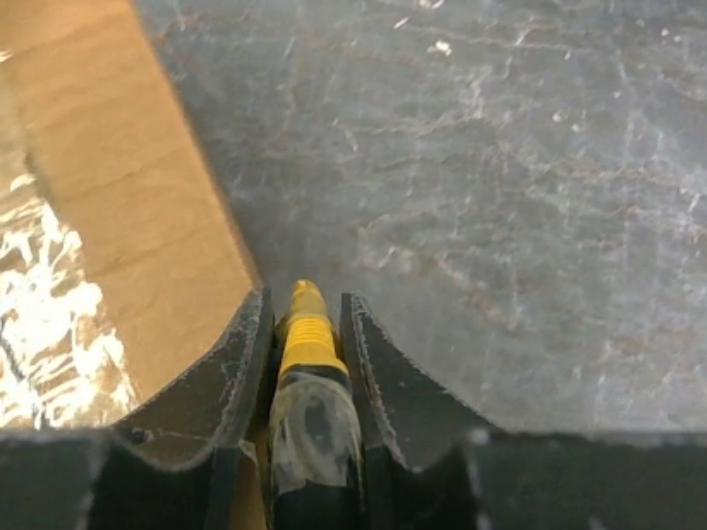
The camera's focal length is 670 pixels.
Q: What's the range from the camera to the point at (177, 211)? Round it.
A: Around 0.15 meters
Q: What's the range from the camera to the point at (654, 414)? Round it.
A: Around 0.32 meters
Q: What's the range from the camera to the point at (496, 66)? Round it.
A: Around 0.32 meters
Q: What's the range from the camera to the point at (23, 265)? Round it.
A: Around 0.15 meters
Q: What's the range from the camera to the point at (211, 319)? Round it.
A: Around 0.15 meters
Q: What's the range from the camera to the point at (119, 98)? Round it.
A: Around 0.15 meters
